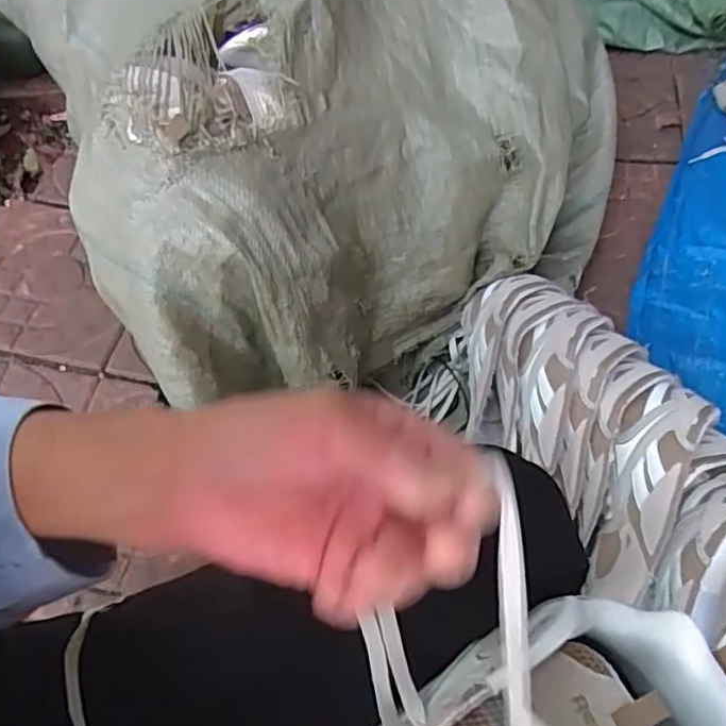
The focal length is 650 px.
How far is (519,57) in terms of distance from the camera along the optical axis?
29.20 inches

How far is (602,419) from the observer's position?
62.9cm

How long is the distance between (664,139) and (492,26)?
1.452ft

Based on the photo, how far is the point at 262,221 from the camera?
60.9 centimetres

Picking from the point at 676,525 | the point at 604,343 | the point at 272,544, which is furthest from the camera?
the point at 604,343

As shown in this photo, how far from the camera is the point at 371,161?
2.380ft

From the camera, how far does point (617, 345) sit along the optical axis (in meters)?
0.68

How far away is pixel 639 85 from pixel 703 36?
0.635ft

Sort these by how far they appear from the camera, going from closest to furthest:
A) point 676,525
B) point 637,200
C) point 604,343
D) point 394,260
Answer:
1. point 676,525
2. point 604,343
3. point 394,260
4. point 637,200

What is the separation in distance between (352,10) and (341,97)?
0.10m

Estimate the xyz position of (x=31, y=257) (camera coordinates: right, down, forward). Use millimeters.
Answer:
(-483, -156, 976)

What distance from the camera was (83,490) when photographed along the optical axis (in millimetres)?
252

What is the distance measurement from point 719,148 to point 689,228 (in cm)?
17.8

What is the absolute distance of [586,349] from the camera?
656mm

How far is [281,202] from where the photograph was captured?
630 millimetres

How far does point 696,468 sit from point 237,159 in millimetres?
509

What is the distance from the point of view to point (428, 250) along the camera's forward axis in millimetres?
748

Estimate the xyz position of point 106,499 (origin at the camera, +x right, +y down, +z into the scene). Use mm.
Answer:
(-94, 50, 246)

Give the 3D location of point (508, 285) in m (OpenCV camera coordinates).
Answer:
(0.170, -0.091, 0.748)

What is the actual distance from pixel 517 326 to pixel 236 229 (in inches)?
12.30

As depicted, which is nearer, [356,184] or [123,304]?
[123,304]

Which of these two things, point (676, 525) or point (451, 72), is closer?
point (676, 525)
